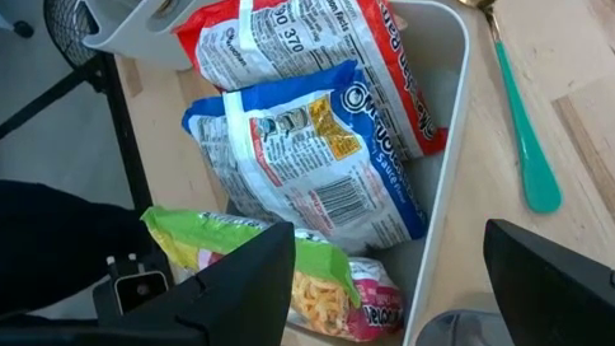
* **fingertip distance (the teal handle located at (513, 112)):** 18.3 cm
